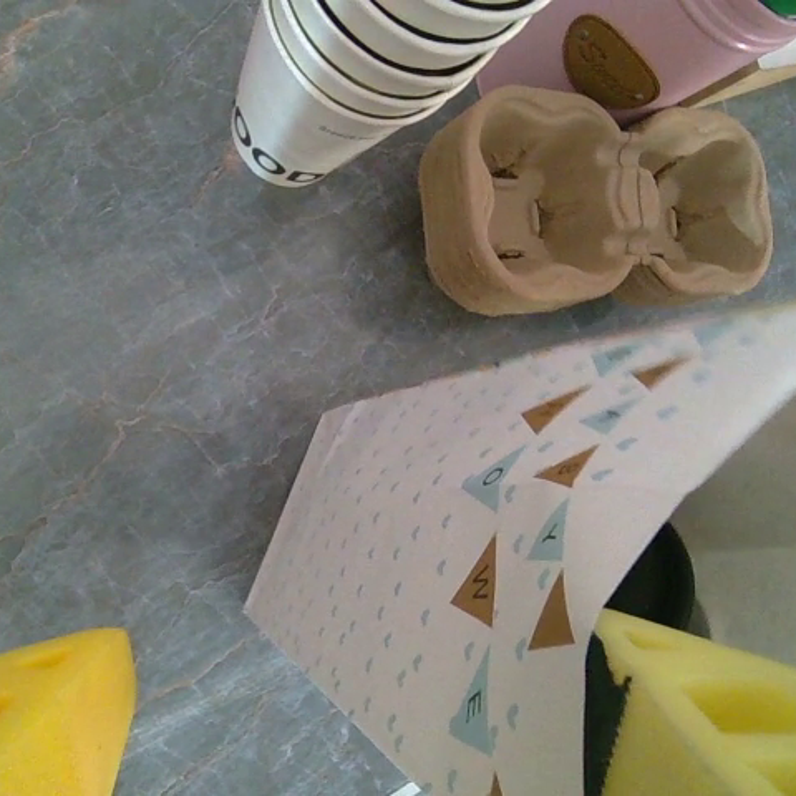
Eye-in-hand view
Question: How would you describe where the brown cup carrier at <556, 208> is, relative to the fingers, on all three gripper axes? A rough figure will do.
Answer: The brown cup carrier at <556, 208> is 5in to the right, 0in up and 12in forward.

